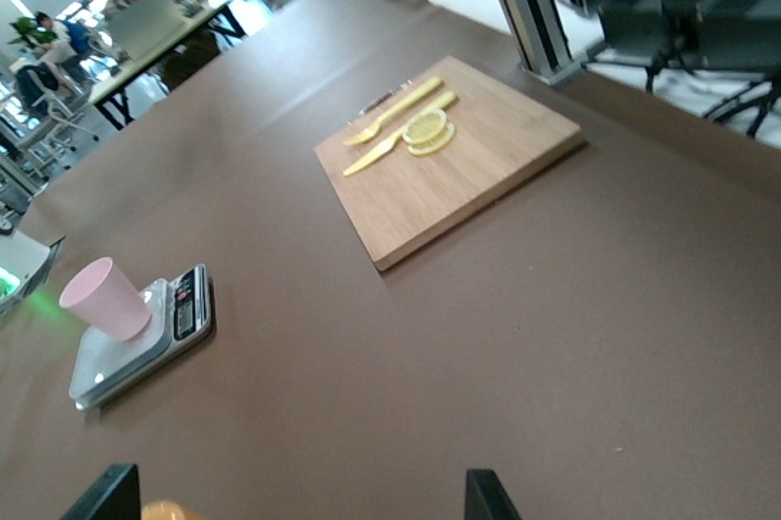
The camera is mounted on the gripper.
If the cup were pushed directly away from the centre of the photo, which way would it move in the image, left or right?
left
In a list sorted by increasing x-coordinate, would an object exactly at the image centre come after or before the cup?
after
